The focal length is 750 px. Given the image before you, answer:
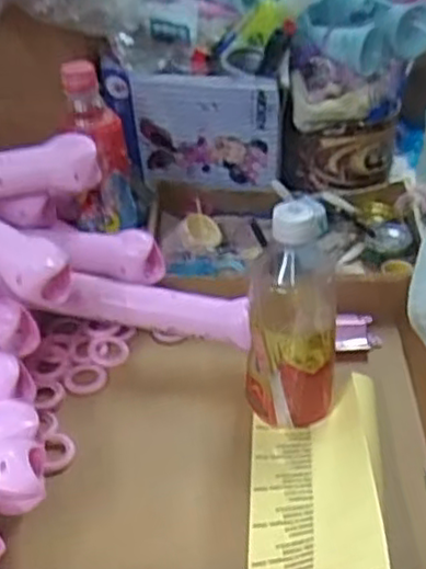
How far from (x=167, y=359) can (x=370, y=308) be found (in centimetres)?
20.2

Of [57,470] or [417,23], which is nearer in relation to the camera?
[57,470]

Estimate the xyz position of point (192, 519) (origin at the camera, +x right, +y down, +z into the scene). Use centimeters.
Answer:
(-1.6, 17.9, 55.8)

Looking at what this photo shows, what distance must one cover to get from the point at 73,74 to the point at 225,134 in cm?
18.5

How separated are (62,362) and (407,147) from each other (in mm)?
582

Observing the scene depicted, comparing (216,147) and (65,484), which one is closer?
(65,484)

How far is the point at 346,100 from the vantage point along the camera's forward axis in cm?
82.4

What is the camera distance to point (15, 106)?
2.664 ft

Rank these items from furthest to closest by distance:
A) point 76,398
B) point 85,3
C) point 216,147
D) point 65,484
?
point 216,147 > point 85,3 > point 76,398 > point 65,484

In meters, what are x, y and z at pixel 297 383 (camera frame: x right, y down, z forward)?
(0.067, 0.078, 0.586)

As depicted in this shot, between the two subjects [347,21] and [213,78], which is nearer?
[213,78]

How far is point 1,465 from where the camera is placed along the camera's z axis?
480 millimetres

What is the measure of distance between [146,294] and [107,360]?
0.084 metres

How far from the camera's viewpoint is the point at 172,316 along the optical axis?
2.131 feet

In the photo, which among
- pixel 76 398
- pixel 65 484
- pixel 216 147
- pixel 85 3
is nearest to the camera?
pixel 65 484

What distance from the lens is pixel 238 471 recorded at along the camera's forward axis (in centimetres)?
59.8

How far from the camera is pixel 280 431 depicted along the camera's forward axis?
1.981 feet

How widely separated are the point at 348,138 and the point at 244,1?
0.178 m

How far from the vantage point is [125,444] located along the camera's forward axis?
62.0 cm

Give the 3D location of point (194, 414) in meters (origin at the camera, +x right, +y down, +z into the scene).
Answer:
(-0.016, 0.113, 0.647)

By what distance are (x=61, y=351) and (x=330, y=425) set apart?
258 millimetres

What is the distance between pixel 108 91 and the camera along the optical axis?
0.806 m

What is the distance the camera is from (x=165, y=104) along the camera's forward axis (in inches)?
31.70
